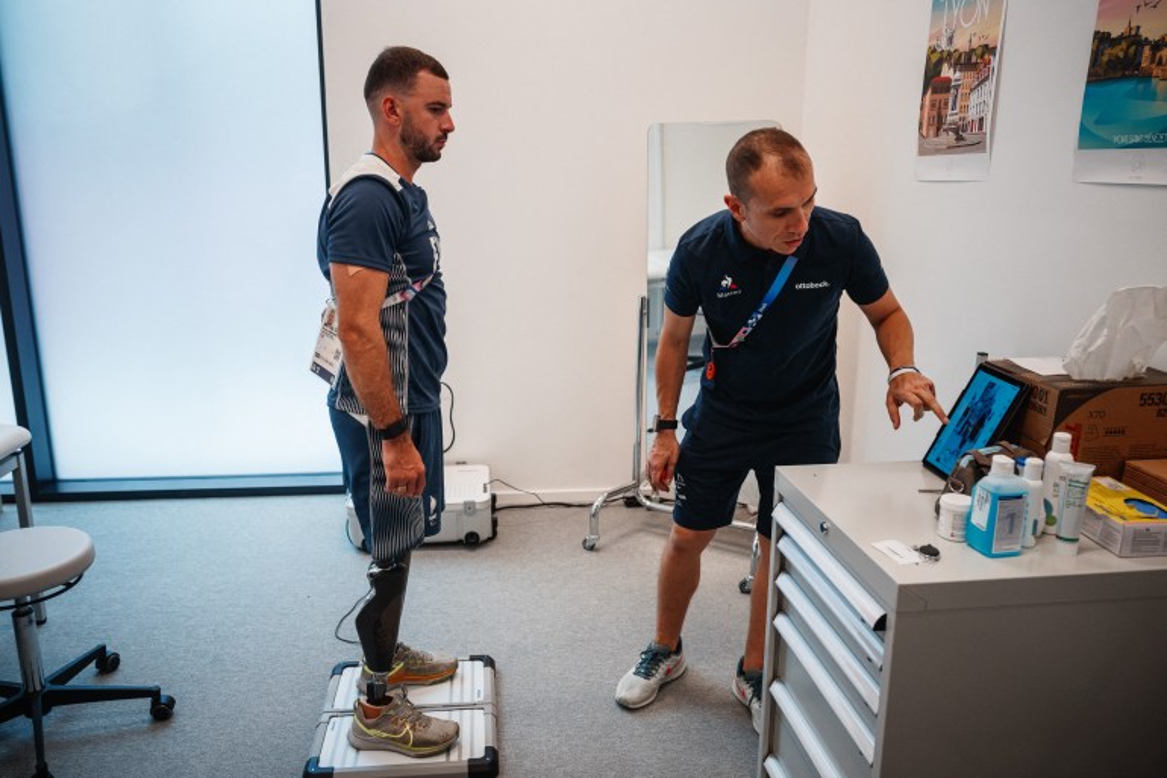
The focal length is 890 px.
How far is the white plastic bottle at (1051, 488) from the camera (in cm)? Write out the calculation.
Edges: (1069, 432), (1043, 531)
Actual size ~ 15.8 cm
Size in pixels = sqrt((1069 - 1043)**2 + (531 - 432)**2) = 102 px
Distance from the camera = focal length * actual size / size in pixels = 890 * 15.8 / 102 = 137.9 cm
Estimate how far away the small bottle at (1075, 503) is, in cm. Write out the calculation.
Edges: (1080, 462), (1064, 544)
Actual size ~ 12.5 cm
Size in pixels = sqrt((1080 - 1064)**2 + (544 - 462)**2) = 84 px
Distance from the camera = focal length * actual size / size in pixels = 890 * 12.5 / 84 = 132.4 cm
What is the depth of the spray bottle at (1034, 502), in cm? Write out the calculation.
Edges: (1031, 456), (1033, 546)
Actual size ~ 13.4 cm
Size in pixels = sqrt((1033 - 1031)**2 + (546 - 456)**2) = 90 px
Distance from the camera = focal length * actual size / size in pixels = 890 * 13.4 / 90 = 132.5 cm
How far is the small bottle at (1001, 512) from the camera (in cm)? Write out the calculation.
Edges: (1005, 455), (991, 558)
Actual size ~ 15.0 cm
Size in pixels = sqrt((1005 - 991)**2 + (558 - 455)**2) = 104 px
Distance from the camera = focal length * actual size / size in pixels = 890 * 15.0 / 104 = 128.4 cm
